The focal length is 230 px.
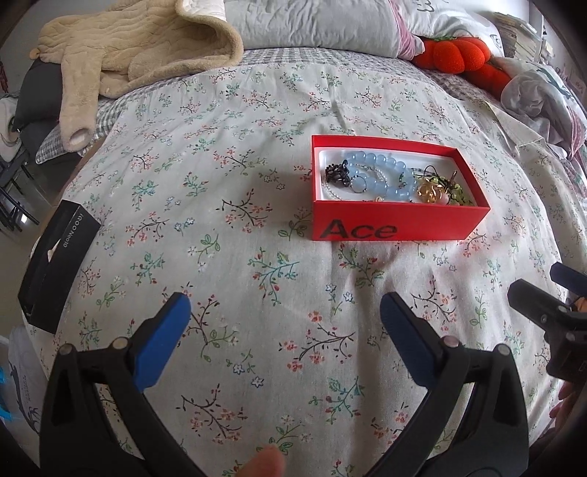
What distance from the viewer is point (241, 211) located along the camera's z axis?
0.233 metres

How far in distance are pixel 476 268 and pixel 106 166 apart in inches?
22.91

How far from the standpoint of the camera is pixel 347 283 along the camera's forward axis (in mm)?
192

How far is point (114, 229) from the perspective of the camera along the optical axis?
0.762ft

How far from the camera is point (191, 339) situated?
6.51 inches

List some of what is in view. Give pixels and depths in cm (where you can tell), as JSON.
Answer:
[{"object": "floral bedspread", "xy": [219, 183], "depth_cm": 25.6}, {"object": "red box", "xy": [388, 224], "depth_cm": 18.2}, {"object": "orange plush toy", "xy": [458, 53]}, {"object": "beige garment", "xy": [121, 48]}, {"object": "black box", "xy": [55, 267]}]

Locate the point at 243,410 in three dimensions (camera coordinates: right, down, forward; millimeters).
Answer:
(-31, 138, 132)

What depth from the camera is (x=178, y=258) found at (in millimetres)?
209

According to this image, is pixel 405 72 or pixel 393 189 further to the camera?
pixel 405 72

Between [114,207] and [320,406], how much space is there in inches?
13.27

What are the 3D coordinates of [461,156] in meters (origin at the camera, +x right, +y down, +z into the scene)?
(0.202, -0.086, 0.187)

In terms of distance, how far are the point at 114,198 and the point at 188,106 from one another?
0.276 metres

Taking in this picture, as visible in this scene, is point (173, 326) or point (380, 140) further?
point (380, 140)

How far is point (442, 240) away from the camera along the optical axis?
0.196 m

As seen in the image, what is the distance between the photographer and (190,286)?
195 millimetres

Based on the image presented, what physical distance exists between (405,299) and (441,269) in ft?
0.195

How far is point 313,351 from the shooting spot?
0.159 m

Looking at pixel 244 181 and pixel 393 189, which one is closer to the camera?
pixel 393 189
